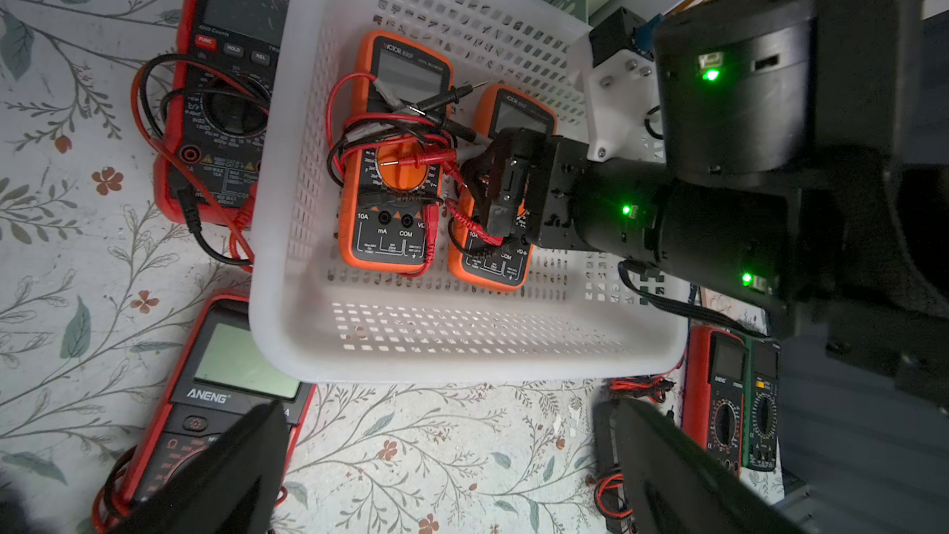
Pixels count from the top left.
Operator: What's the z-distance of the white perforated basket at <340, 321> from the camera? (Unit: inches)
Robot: 9.2 inches.
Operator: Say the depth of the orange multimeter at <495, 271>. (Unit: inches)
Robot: 12.2 inches.
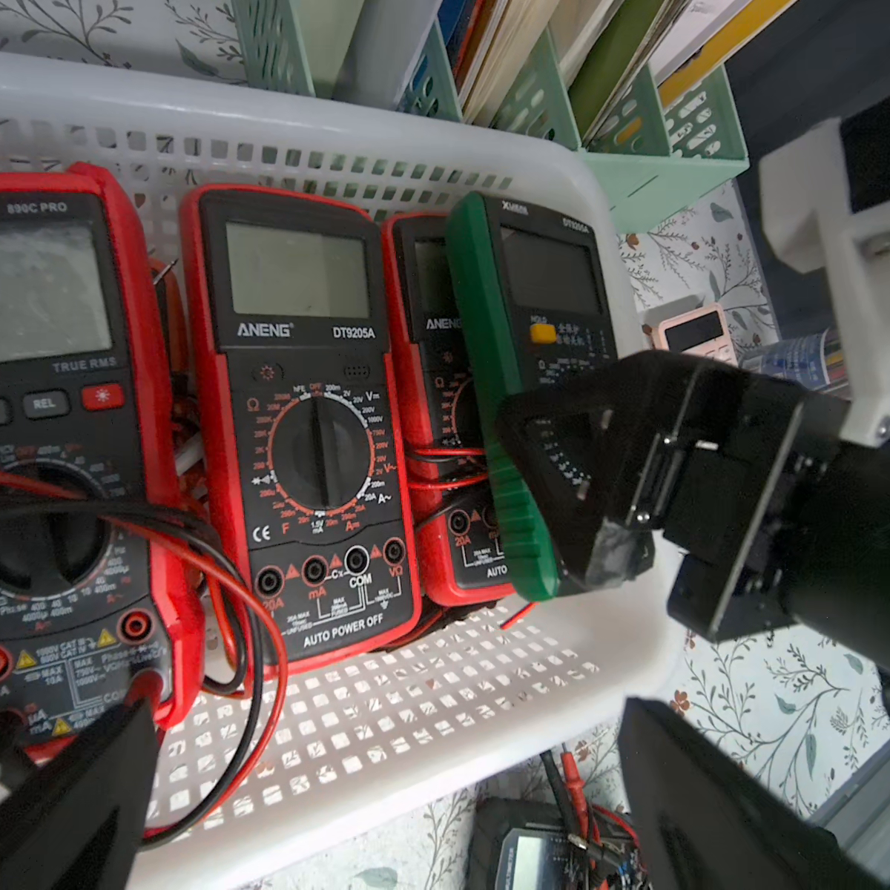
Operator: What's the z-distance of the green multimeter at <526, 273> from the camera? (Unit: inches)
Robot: 9.3 inches.
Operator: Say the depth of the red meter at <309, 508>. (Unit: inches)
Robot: 8.0 inches.
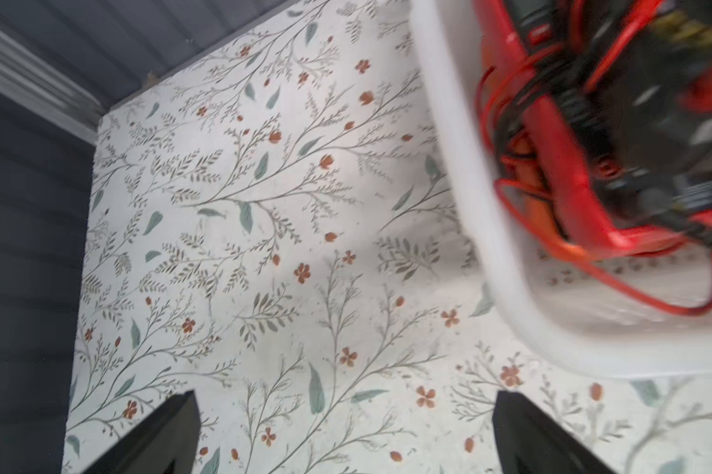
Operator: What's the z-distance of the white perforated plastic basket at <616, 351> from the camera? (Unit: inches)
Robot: 4.5 inches.
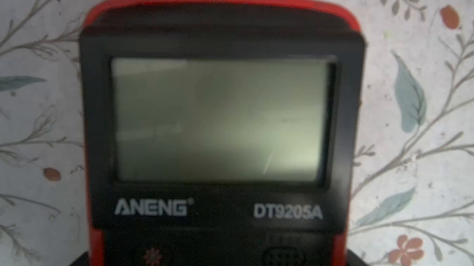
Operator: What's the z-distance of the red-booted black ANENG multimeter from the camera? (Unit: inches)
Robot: 2.8 inches.
